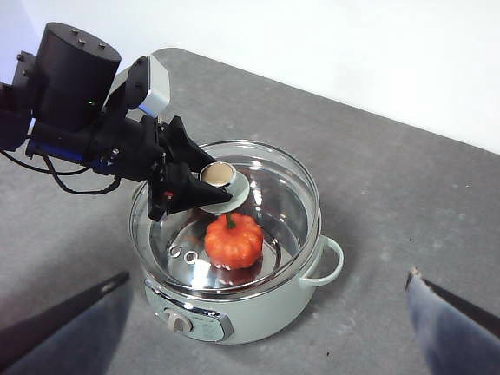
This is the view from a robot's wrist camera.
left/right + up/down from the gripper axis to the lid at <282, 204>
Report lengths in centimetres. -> To center the lid at <282, 204> on the tool axis, the gripper moves 1.8 centimeters to the right and 13.0 centimeters down.
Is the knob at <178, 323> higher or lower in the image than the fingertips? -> The knob at <178, 323> is lower in the image.
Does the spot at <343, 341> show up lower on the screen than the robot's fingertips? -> Yes.
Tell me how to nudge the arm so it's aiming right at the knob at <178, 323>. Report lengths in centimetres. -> About 10.8 centimeters to the left and 22.3 centimeters down.
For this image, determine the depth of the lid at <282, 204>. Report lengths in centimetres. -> That's 56.8 centimeters.
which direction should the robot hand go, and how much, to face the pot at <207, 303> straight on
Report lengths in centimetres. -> Move 7.0 centimeters to the left and 18.3 centimeters down to align with the pot.
